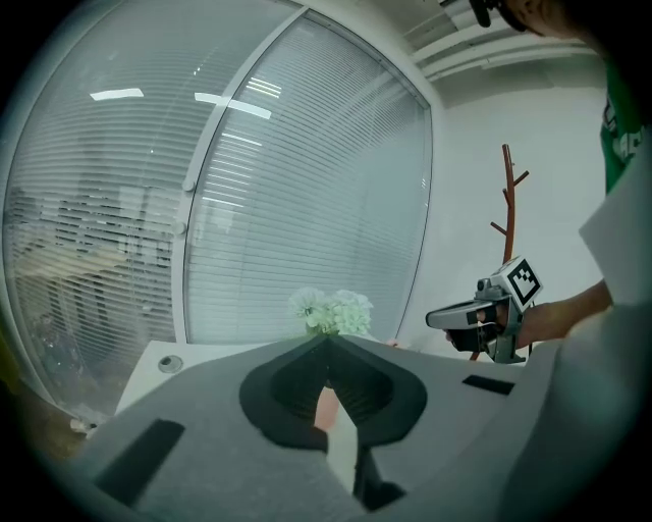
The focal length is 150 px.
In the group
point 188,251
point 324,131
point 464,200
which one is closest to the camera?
point 188,251

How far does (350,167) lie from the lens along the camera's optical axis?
54.3 centimetres

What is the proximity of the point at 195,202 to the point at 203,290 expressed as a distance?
0.24 m

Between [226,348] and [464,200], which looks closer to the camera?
[226,348]

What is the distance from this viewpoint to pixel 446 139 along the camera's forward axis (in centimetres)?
72.1

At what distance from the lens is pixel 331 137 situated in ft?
1.58

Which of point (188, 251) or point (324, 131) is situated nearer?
point (188, 251)

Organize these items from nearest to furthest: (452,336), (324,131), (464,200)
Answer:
1. (452,336)
2. (324,131)
3. (464,200)

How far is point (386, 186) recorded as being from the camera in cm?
65.3

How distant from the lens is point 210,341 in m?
0.39

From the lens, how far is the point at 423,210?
83.5cm

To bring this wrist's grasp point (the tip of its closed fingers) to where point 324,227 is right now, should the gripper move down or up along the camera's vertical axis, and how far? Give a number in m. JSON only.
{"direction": "up", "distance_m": 0.165}

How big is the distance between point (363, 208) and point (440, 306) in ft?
2.37

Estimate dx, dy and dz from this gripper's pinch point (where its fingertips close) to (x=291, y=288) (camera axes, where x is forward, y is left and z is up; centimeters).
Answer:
(40.2, 12.3, -4.4)

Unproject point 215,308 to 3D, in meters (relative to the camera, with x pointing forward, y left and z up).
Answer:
(0.396, 0.333, -0.148)

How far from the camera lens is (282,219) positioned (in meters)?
0.46

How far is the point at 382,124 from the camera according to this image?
1.927ft

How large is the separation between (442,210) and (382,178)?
18.80 inches

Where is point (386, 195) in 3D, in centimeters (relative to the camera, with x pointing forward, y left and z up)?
(66.2, -28.5, 30.2)

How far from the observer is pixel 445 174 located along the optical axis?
754 mm

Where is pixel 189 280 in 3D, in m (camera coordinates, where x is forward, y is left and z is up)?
(0.349, 0.382, -0.060)

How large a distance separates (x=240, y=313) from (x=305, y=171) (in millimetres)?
502

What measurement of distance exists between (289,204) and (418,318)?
954 millimetres

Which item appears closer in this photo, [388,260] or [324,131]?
[324,131]

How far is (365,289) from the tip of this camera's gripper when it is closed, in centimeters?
61.2

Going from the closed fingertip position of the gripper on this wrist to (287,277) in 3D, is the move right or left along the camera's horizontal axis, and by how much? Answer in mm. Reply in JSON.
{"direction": "left", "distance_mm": 133}
